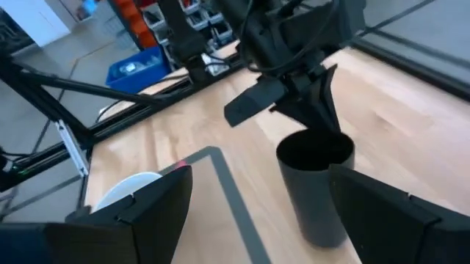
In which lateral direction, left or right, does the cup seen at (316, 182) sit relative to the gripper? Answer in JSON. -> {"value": "right"}
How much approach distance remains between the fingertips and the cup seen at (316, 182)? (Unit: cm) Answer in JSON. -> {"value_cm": 10.5}
